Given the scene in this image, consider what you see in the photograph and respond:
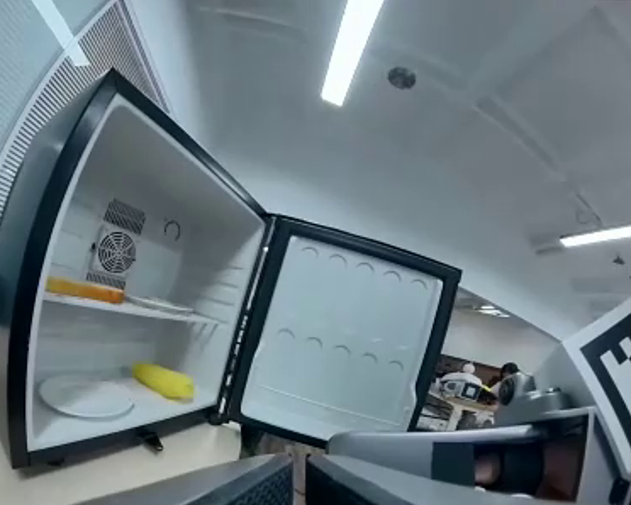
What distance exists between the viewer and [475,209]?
3355 mm

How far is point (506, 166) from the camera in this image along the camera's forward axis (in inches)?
116.19

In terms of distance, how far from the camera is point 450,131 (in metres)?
2.895

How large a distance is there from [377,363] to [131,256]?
1.789 feet

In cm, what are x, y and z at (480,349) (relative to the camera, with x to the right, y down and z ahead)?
(323.9, 169.9, 425.9)

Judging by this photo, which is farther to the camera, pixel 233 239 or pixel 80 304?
pixel 233 239

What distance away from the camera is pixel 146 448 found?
0.277m

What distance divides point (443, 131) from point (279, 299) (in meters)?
3.286

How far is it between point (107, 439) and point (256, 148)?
339.1 cm

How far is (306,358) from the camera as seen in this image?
47.1cm

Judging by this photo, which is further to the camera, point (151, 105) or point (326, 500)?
point (151, 105)

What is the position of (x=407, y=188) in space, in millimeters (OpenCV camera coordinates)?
(1164, -837, 3291)

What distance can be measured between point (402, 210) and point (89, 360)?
3.371 meters

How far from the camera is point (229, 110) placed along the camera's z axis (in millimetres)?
3175

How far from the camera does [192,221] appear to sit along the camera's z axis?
0.585 meters

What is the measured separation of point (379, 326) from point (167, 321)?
19.19 inches

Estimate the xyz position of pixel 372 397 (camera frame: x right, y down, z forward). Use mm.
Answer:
(118, 280, 444)

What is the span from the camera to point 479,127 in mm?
2692

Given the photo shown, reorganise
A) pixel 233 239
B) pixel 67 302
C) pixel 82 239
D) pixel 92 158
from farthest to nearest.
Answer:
1. pixel 233 239
2. pixel 82 239
3. pixel 92 158
4. pixel 67 302

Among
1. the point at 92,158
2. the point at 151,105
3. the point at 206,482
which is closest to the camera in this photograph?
the point at 206,482

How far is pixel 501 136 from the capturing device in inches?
104.01

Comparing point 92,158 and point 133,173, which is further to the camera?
point 133,173

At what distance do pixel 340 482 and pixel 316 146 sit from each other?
11.405 ft
